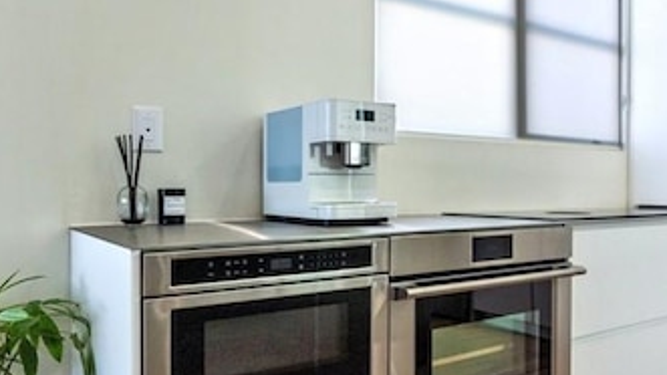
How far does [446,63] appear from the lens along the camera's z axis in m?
2.68

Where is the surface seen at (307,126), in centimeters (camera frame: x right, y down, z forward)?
(-8, -18, 178)

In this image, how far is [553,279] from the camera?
1.94 m

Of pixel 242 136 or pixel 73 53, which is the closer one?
pixel 73 53

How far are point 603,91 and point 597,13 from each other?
0.42m

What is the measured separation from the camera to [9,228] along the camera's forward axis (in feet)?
5.32

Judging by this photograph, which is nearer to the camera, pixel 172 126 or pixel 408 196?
pixel 172 126

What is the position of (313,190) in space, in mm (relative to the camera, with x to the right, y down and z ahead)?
(-61, 10, 1784)

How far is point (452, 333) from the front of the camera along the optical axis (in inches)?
67.9

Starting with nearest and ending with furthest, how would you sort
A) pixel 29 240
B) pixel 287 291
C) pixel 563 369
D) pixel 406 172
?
pixel 287 291, pixel 29 240, pixel 563 369, pixel 406 172

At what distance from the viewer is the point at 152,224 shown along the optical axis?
1804 millimetres

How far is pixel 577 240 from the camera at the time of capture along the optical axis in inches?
81.1

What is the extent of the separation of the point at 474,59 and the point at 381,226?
53.3 inches

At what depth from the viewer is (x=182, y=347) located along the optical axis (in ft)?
4.13

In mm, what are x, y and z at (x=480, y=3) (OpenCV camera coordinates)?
(680, -853, 2807)

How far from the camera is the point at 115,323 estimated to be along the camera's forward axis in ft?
4.30

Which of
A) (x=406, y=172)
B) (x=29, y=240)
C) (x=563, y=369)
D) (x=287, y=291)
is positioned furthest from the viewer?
(x=406, y=172)

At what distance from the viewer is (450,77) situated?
2694 millimetres

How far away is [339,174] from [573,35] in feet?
6.50

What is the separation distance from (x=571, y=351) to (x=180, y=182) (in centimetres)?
141

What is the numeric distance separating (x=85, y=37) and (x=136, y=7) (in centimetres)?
19

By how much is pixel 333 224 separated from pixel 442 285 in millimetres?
352
